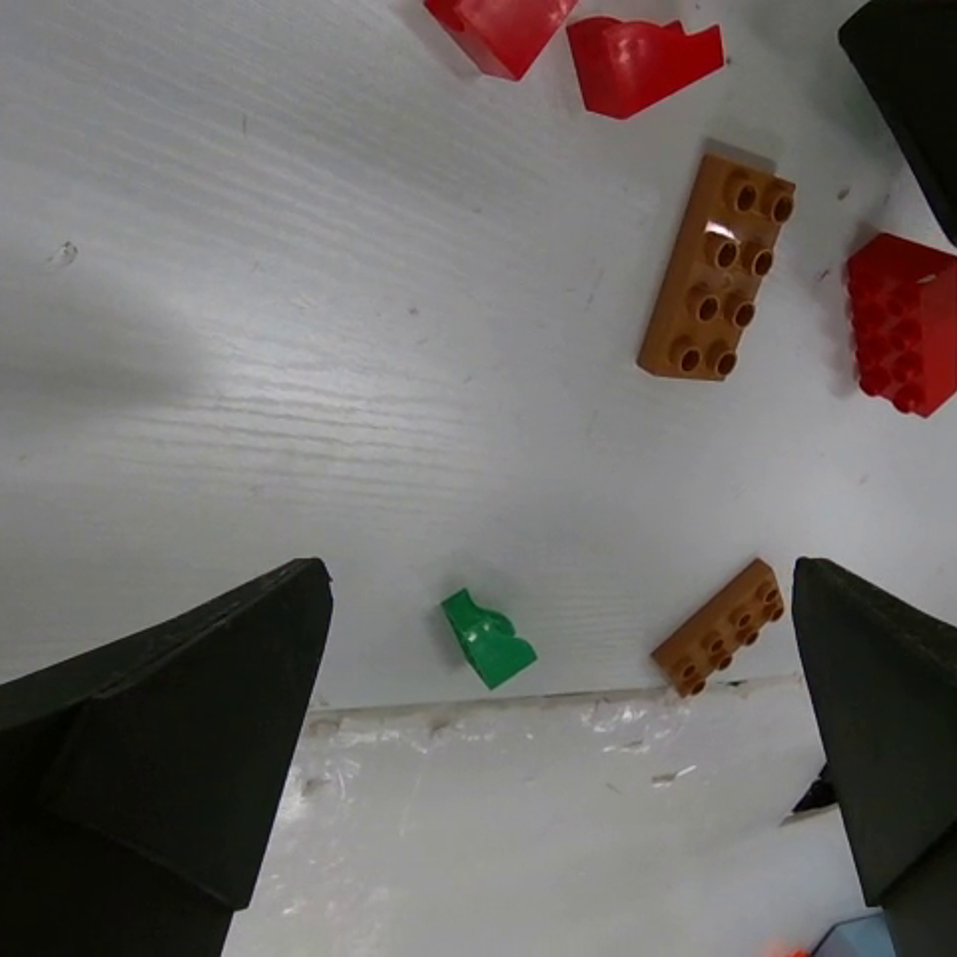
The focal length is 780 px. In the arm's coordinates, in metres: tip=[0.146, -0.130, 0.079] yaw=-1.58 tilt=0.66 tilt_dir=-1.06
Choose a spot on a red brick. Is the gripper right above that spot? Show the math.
Red brick: at (902, 319)
Where the gripper would land: (398, 420)
Offset right in the image ~ 0.175 m
Offset up in the image ~ -0.003 m
Image right, in the arm's axes = (cos(yaw), sin(yaw)) = (cos(-1.58), sin(-1.58)) = (-0.009, -1.000)
Image up, in the arm's axes = (-sin(yaw), cos(yaw)) = (1.000, -0.009)
Move = offset right * image right + offset up * image up = 0.175 * (-0.009, -1.000) + (-0.003) * (1.000, -0.009) = (-0.005, -0.175) m
Goal = tip + move = (0.146, -0.130) + (-0.005, -0.175) = (0.141, -0.305) m
Distance to move = sqrt((-0.005)**2 + (-0.175)**2) = 0.175 m
Lined up (within 0.02 m)? 0.175 >= 0.02, so no
